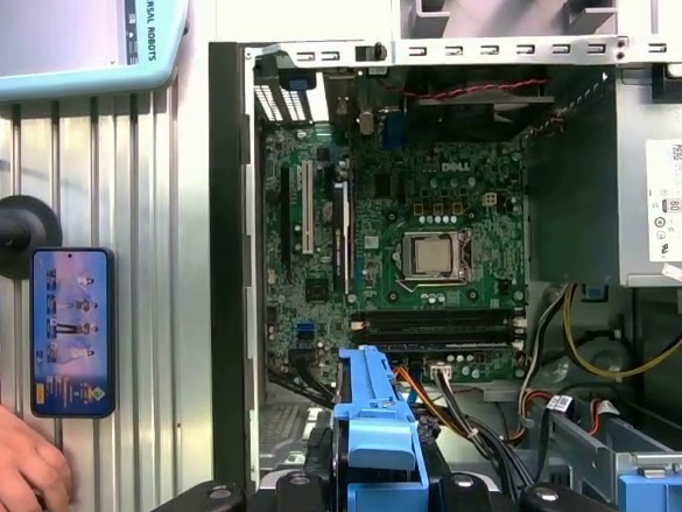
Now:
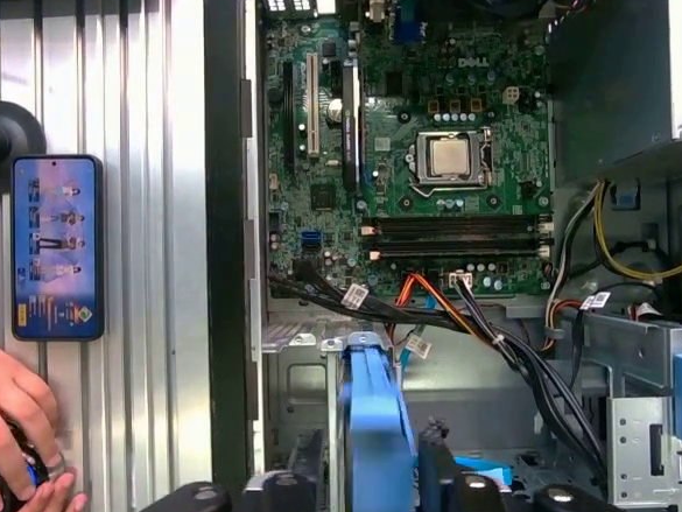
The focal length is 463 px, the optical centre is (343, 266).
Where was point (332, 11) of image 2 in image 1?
[326, 118]
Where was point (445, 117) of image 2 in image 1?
[429, 219]
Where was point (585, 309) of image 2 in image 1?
[551, 409]
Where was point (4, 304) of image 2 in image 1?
[23, 382]
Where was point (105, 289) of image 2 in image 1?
[116, 370]
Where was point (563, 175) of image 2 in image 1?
[537, 272]
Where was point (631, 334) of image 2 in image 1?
[585, 447]
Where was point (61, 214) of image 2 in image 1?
[76, 301]
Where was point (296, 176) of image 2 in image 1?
[292, 271]
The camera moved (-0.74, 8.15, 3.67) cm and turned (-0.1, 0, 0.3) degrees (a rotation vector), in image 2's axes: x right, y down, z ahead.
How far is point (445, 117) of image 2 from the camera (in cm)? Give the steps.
In image 1: (429, 219)
Lens distortion: small
With the camera's turn undone = (429, 219) rotated by (0.1, 0, -0.3) degrees = (429, 218)
Parallax in y = 218 − 117 = 101 px
Pixels from centre = 218 − 266 = -48 px
Depth = (focal length × move down − pixels from centre × move ahead) ÷ parallax = (463 × 8.15 − (-48) × 3.67) ÷ 101 = (3773.45 − (-176.16)) ÷ 101 = 3949.61 ÷ 101 = 39.1 cm
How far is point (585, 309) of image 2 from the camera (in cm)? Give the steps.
In image 1: (551, 409)
Lens distortion: small
With the camera's turn undone = (551, 409) rotated by (0.1, 0, -0.3) degrees = (552, 407)
Parallax in y = 407 − 309 = 98 px
Pixels from centre = 407 − 266 = 141 px
Depth = (focal length × move down − pixels from centre × move ahead) ÷ parallax = (463 × 8.15 − 141 × 3.67) ÷ 98 = (3773.45 − 517.47) ÷ 98 = 3255.98 ÷ 98 = 33.2 cm
